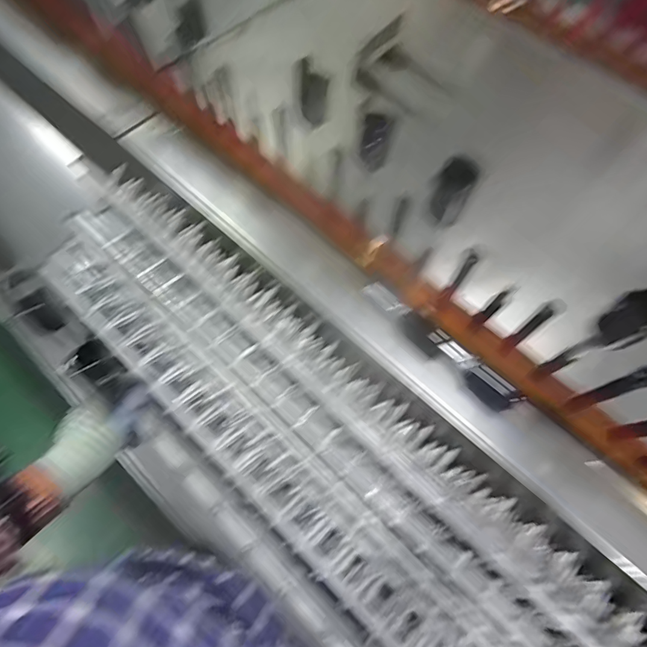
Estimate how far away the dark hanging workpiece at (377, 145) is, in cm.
49.3
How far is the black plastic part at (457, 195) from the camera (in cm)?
44.5
